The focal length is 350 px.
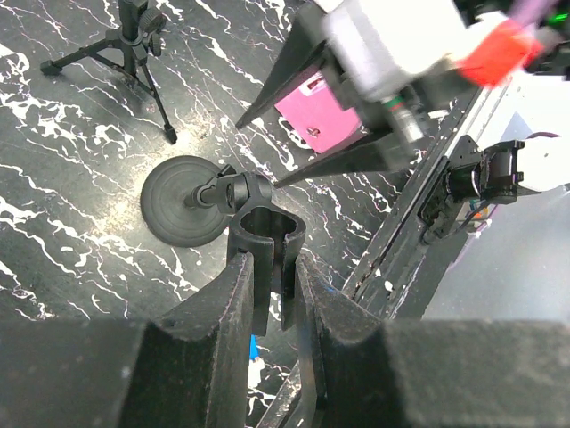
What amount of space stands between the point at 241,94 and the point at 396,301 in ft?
1.310

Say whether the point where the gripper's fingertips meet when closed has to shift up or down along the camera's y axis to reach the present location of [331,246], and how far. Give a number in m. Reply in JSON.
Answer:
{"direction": "down", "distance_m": 0.026}

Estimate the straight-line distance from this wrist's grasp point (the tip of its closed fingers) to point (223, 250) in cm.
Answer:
32.0

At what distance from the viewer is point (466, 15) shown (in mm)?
197

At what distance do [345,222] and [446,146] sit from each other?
0.864 ft

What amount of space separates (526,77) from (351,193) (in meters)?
0.485

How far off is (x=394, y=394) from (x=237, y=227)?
11.6cm

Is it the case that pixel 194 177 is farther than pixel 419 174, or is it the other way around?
pixel 419 174

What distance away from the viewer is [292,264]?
0.135m

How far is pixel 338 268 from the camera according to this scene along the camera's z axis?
527 mm

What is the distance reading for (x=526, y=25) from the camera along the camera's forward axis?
0.391ft

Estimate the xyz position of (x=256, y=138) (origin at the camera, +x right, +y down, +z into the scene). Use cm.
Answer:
(-3.1, -11.0, 49.0)

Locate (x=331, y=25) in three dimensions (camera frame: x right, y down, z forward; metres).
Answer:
(0.022, -0.078, 0.140)

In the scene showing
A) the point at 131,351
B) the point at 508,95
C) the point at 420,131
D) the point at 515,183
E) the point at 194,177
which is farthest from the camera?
the point at 508,95

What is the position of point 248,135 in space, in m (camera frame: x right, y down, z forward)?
(-0.042, -0.114, 0.486)

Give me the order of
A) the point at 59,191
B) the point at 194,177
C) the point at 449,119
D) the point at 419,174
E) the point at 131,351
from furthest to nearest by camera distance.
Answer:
the point at 449,119 > the point at 419,174 > the point at 194,177 > the point at 59,191 > the point at 131,351

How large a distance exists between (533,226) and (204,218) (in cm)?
67.8

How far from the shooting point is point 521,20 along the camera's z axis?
118 mm

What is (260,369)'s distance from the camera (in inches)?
18.45

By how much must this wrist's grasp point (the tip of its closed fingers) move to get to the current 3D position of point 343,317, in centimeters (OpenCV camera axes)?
(1.6, 0.5, -7.1)

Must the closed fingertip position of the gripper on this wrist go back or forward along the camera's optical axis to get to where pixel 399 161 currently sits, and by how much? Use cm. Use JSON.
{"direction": "forward", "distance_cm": 4.8}

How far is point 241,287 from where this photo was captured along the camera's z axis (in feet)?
0.329

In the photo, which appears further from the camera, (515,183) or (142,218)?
(515,183)

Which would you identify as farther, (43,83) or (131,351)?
(43,83)

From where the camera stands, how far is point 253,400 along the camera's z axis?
462 millimetres

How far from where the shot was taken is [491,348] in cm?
3.3

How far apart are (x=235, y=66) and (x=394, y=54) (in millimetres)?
399
